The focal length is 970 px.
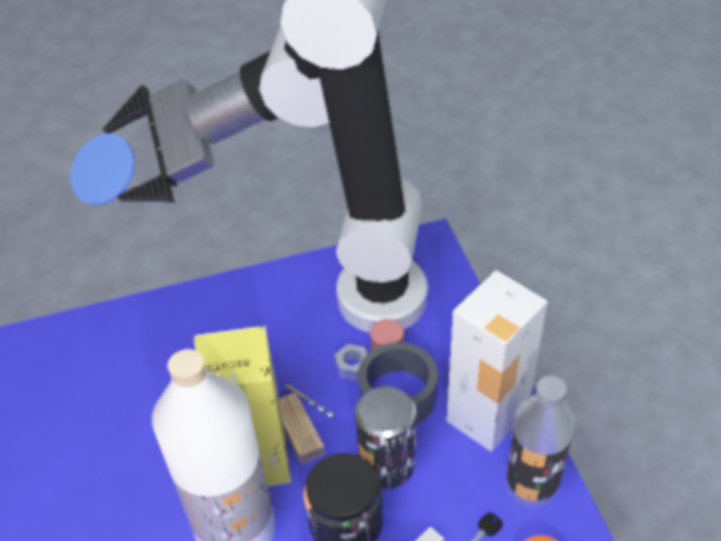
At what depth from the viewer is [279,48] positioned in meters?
1.09

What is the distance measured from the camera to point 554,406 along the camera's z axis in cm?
97.0

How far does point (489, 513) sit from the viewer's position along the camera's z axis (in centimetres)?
108.9

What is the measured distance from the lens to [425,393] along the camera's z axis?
3.772 feet

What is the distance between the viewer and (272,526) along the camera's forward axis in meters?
1.08

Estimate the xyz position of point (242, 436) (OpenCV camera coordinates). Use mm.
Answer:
(-109, 155, 915)

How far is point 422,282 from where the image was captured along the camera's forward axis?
128.4 centimetres

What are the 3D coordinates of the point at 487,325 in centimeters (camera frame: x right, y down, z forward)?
(13.2, 5.7, 100.5)

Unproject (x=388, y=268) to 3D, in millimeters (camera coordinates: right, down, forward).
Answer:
(35, -2, 1187)

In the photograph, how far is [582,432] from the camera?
7.021 ft

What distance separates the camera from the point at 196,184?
2.72 meters

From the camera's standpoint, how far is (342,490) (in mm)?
1016
